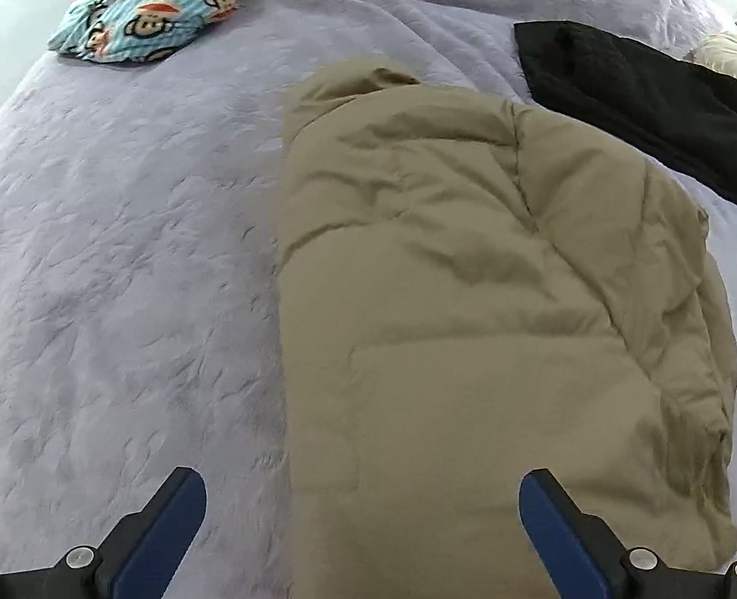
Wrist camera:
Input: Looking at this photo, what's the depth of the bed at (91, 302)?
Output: The depth is 29.9 centimetres.
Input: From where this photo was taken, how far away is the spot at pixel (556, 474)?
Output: Somewhere near 14.6 centimetres.
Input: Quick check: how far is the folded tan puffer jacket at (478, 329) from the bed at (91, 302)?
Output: approx 31.2 centimetres
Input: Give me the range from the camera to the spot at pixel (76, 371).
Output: That's 27.0 centimetres.
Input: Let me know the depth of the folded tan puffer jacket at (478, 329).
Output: That's 18.1 centimetres.
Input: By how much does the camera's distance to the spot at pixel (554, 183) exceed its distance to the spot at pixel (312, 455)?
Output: The spot at pixel (554, 183) sits 4.0 centimetres further back.
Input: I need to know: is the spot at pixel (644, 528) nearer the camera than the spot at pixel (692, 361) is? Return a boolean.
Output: true
